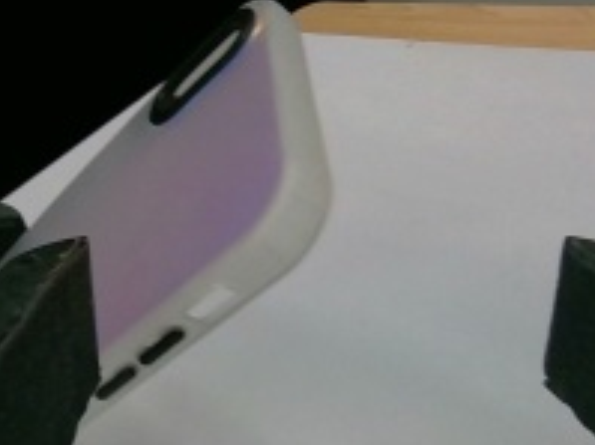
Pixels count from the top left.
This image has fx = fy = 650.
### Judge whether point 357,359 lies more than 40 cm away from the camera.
no

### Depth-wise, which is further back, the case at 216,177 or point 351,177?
point 351,177

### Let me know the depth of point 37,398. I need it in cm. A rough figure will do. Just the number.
7

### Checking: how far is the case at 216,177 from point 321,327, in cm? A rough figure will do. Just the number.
19

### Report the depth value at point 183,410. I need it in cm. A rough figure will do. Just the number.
28

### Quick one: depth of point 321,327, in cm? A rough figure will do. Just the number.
29

